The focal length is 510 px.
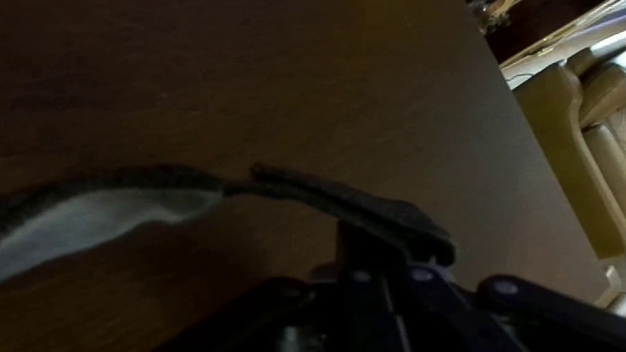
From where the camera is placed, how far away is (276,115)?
222mm

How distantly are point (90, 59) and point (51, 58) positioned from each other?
0.013 m

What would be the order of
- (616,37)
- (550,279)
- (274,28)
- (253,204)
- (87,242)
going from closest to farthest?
(87,242) → (253,204) → (274,28) → (550,279) → (616,37)

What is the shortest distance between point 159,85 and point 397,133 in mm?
125

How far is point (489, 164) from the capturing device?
302mm

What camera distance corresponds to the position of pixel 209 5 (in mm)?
219

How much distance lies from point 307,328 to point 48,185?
3.76 inches

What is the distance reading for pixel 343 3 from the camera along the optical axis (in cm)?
27.1

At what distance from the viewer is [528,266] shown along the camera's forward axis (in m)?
0.294

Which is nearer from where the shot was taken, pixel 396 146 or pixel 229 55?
pixel 229 55

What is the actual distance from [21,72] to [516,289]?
0.531 ft

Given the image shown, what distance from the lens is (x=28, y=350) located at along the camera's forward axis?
0.143 m

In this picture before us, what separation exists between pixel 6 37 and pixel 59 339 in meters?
0.101

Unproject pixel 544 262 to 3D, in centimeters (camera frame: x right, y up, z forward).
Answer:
(13.2, -5.0, 30.4)

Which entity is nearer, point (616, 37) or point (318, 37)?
point (318, 37)

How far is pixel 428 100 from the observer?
0.288 m

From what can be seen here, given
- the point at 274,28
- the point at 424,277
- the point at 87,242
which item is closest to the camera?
the point at 424,277

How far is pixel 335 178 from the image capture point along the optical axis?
0.231 m

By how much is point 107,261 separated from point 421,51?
21.0 cm

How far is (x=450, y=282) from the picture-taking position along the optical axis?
0.428 feet

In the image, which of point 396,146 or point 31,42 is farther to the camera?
point 396,146

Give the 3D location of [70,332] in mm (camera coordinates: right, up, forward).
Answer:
(-75, -49, 151)

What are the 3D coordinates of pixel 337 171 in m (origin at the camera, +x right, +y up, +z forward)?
(0.011, 0.002, 0.233)
